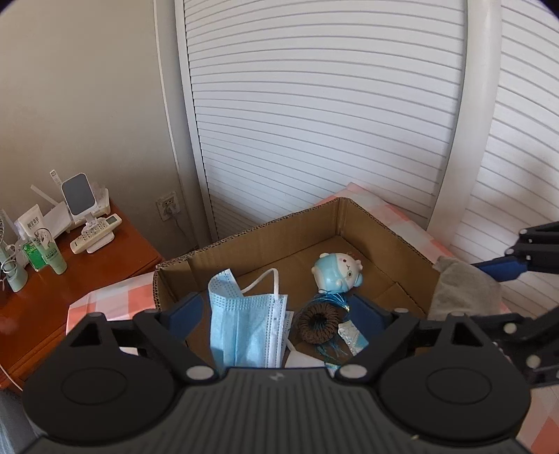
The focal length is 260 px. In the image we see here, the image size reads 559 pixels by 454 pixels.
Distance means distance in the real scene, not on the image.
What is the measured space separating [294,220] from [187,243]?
82.4 centimetres

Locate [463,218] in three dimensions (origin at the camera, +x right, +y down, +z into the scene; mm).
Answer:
(300, -26, 337)

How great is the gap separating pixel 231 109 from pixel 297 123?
212 millimetres

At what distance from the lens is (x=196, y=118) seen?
2.435 ft

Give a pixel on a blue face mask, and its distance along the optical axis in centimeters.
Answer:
(245,325), 20.9 centimeters

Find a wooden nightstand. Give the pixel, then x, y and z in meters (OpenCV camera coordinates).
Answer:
[87,276], at (-0.366, 0.080, 0.406)

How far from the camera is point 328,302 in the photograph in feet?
0.86

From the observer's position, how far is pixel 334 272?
26.2 centimetres

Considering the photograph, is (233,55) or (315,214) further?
(233,55)

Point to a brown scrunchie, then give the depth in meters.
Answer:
(318,323), 0.244 meters

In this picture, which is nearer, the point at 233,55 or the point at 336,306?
the point at 336,306

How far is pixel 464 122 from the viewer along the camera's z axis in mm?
263

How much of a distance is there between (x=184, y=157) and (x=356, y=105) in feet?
2.08

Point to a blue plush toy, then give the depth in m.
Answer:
(337, 272), 0.261 m

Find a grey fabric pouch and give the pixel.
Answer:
[465,293]

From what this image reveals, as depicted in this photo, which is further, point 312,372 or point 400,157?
point 400,157

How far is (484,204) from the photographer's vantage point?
0.30m

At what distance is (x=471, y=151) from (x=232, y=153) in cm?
60.4

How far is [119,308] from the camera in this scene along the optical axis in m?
0.29

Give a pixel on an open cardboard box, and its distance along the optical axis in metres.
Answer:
(267, 227), 0.297 metres

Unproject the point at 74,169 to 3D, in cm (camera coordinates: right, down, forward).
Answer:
(-58.2, -19.1, 57.1)

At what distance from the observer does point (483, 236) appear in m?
0.32

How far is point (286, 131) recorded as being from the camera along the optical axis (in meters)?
0.55
